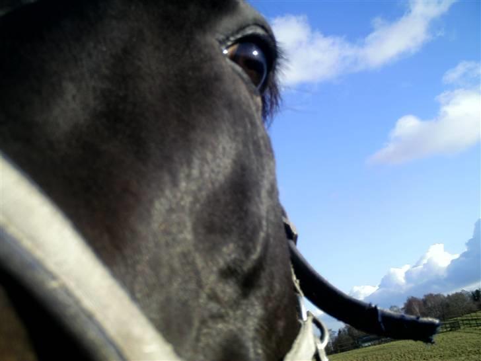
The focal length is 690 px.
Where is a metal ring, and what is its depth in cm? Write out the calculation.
Pixel: (322, 330)
Endpoints: (309, 311), (325, 347)
Size in the image = sqrt((325 - 309)^2 + (347 - 311)^2) = 39 px
Real size: about 4.2 cm
Distance = focal length * real size / size in the image = 690 * 4.2 / 39 = 74.3 cm
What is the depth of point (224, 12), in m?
0.64
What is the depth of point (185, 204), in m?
0.54
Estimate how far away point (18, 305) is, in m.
0.46
